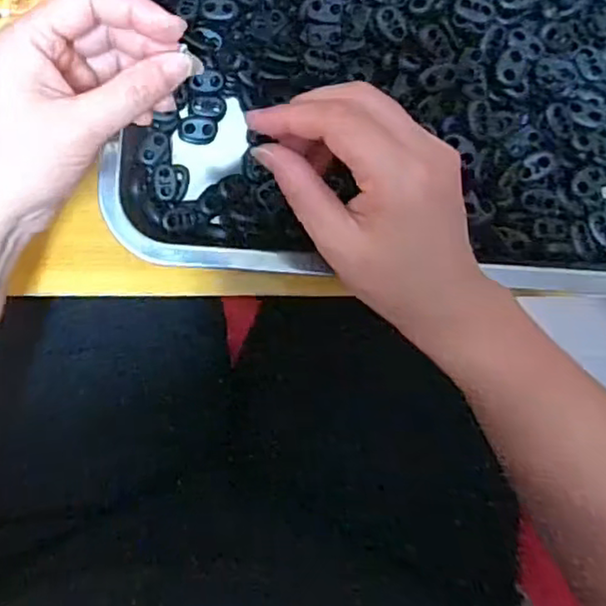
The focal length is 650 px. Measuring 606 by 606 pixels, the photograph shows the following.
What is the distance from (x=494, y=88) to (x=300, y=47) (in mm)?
101

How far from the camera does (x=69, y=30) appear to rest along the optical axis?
0.234m

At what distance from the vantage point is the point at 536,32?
361 millimetres

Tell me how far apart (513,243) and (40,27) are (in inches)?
10.89

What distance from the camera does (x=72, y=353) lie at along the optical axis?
1.358ft

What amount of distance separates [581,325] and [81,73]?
943mm

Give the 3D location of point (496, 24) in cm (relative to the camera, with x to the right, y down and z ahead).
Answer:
(9.9, -14.9, 35.3)

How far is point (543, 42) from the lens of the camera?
1.188ft

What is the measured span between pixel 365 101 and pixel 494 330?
121 millimetres

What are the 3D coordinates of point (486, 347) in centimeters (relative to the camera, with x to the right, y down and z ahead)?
(7.7, 1.5, 33.3)

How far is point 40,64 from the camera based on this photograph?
0.231m

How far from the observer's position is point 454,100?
34.7 centimetres

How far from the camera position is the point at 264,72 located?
348mm

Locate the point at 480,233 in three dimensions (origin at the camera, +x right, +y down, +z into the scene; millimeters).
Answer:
(90, -42, 384)

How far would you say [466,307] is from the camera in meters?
0.324

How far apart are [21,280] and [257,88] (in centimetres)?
17.1

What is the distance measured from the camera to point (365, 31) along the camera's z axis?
0.341 metres
